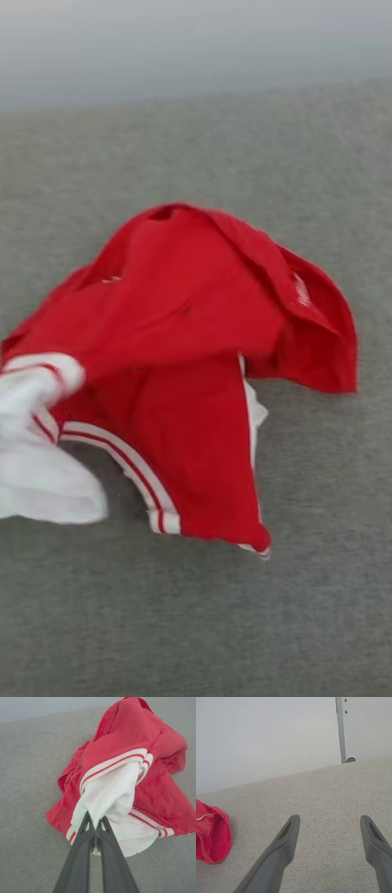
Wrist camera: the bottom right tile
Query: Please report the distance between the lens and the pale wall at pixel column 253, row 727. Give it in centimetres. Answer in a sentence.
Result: The camera depth at the pale wall at pixel column 253, row 727 is 53.7 cm.
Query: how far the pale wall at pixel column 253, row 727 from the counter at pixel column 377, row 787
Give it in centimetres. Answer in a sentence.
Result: distance from the pale wall at pixel column 253, row 727 to the counter at pixel column 377, row 787 is roughly 44.0 cm
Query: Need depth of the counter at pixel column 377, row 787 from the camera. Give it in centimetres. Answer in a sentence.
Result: The distance between the camera and the counter at pixel column 377, row 787 comes out to 28.9 cm.
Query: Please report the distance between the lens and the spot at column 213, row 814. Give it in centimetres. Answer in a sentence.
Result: The range from the camera to the spot at column 213, row 814 is 29.0 cm.
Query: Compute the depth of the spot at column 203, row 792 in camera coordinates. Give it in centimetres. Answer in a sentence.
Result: Seen from the camera, the spot at column 203, row 792 lies at a depth of 69.5 cm.
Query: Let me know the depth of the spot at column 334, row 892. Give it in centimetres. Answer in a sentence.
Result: The estimated depth of the spot at column 334, row 892 from the camera is 17.1 cm.
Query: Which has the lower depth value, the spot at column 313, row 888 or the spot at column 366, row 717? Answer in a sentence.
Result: From the camera's viewpoint, the closer of the spot at column 313, row 888 and the spot at column 366, row 717 is the spot at column 313, row 888.
